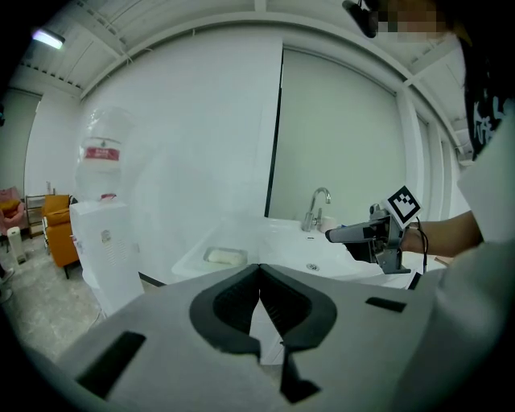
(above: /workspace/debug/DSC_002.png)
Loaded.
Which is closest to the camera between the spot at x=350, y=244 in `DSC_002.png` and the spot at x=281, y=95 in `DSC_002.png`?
I'd say the spot at x=350, y=244 in `DSC_002.png`.

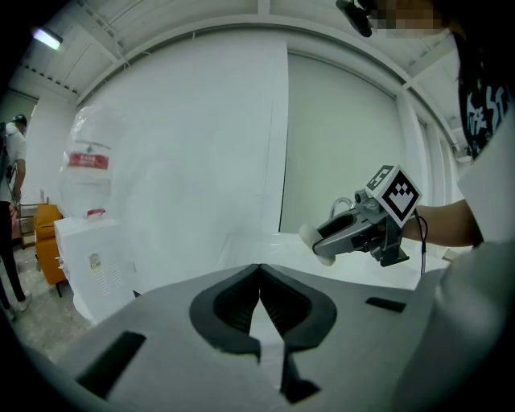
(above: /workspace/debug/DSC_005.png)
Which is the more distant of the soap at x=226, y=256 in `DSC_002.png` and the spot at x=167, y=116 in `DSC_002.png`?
The spot at x=167, y=116 in `DSC_002.png`, by depth.

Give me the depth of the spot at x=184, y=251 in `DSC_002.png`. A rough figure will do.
About 759mm.

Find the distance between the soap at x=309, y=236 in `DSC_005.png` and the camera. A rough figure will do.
It's 199mm away.

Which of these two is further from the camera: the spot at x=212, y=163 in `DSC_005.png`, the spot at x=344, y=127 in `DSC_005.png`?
My answer is the spot at x=344, y=127 in `DSC_005.png`.

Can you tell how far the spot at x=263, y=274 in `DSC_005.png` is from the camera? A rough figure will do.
It's about 96mm away.

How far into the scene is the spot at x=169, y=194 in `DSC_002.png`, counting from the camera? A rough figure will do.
Around 720mm.

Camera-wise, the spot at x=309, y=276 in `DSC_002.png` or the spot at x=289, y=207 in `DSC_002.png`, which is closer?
the spot at x=309, y=276 in `DSC_002.png`

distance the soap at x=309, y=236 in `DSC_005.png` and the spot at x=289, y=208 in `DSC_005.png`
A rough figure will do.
approx 571mm

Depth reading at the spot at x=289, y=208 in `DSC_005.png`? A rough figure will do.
The camera is 758mm from the spot at x=289, y=208 in `DSC_005.png`.

